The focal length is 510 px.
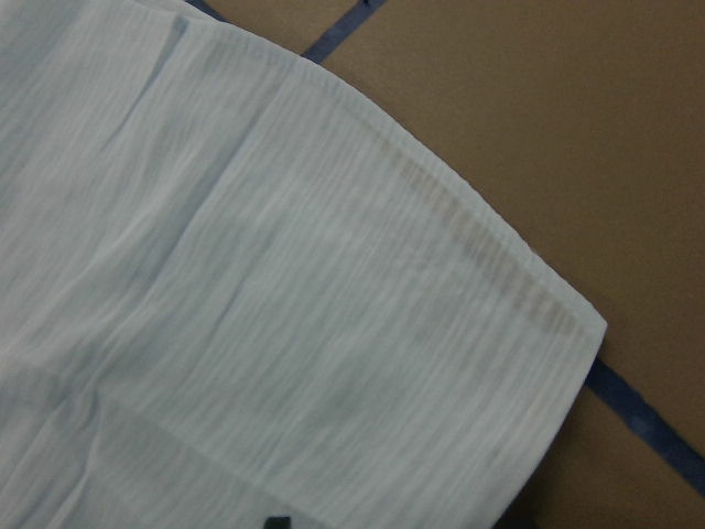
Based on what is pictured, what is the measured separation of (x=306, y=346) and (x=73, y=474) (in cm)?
9.9

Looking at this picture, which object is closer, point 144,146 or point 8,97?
point 144,146

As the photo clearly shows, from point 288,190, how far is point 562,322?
0.109 meters

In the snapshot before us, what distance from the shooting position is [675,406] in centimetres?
15.2

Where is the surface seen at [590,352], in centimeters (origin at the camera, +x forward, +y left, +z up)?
(15.9, -7.4, -2.8)

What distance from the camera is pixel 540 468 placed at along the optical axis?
0.157 meters

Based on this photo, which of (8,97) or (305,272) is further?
(8,97)

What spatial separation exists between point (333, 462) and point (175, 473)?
0.056m

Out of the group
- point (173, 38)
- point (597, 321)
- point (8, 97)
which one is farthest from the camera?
point (8, 97)

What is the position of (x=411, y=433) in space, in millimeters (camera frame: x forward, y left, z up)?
(164, -19, -55)

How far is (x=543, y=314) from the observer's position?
0.548 feet

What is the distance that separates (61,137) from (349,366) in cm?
17.7

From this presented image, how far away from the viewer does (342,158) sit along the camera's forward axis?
7.71 inches

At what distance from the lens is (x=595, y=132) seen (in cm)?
18.1

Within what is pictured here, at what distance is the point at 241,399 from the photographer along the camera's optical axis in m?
0.178

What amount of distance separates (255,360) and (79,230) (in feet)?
0.319

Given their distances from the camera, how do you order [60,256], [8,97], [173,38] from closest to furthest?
[60,256] < [173,38] < [8,97]

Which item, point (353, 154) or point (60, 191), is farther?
point (60, 191)

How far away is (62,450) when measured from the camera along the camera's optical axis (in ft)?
0.621

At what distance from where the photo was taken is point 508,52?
0.197 m

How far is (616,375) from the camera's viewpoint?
0.159 m

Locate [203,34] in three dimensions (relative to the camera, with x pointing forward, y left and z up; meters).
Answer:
(0.228, 0.067, 0.102)

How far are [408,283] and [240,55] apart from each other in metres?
0.124
